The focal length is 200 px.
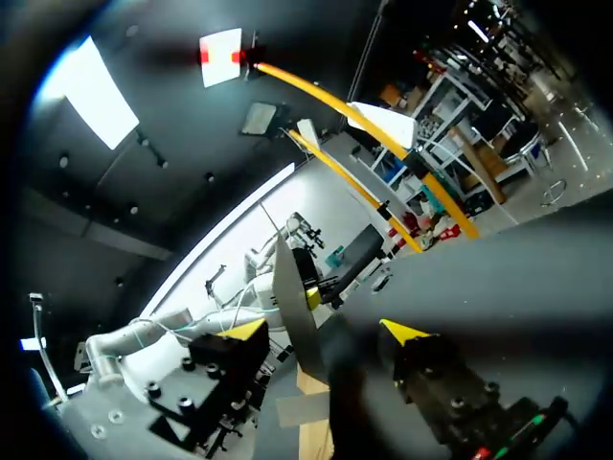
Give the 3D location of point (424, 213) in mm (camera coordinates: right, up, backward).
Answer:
(1745, 555, -3013)

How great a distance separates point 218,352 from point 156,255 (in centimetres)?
374.9

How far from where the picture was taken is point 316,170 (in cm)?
362.0

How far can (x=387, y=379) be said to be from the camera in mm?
250

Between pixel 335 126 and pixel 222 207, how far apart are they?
2751 mm

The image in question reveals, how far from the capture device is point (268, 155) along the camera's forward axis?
345.8cm

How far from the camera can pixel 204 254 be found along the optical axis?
3086 millimetres

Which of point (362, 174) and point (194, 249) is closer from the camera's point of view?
point (194, 249)

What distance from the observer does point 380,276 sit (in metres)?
0.673

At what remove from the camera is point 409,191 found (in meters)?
3.015

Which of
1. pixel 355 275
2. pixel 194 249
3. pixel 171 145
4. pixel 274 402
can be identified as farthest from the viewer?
pixel 194 249

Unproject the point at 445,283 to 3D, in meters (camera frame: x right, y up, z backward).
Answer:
(0.250, -0.073, -0.340)

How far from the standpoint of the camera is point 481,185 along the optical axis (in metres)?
1.866

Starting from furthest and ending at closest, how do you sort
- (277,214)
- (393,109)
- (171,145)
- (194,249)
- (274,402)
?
(277,214)
(194,249)
(393,109)
(171,145)
(274,402)

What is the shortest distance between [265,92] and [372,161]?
2.279 metres

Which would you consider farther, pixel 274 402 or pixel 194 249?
pixel 194 249

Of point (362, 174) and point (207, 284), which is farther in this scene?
point (362, 174)

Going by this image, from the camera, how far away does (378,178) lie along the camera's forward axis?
3380 millimetres

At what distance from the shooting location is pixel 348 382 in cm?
31.7

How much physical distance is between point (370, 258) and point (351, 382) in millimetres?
1203

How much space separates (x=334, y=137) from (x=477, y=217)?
115.75 inches

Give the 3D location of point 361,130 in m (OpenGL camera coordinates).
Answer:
(0.782, 2.205, -3.324)

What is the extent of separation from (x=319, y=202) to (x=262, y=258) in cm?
229.2
